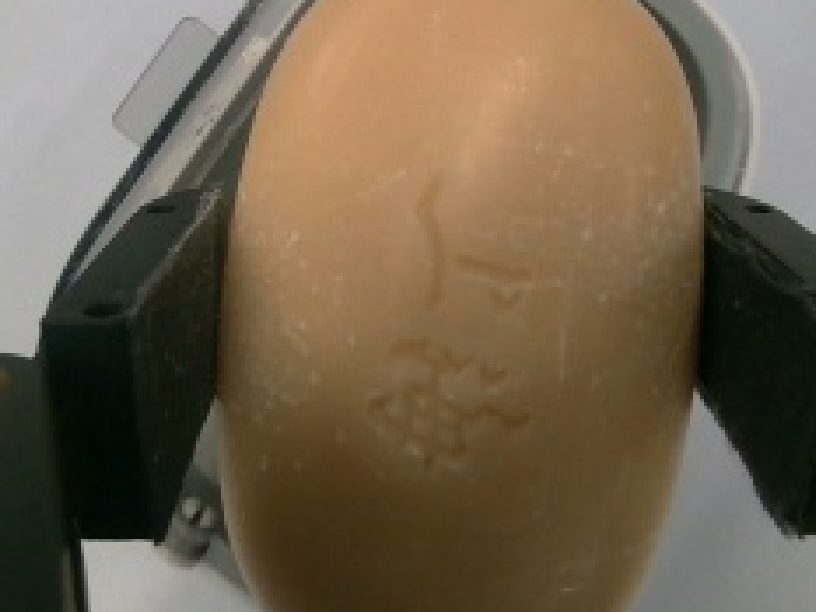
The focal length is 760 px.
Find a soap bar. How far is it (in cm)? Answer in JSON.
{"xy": [460, 278], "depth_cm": 8.0}
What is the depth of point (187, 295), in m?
0.086
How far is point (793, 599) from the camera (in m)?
0.173
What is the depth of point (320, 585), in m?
0.087
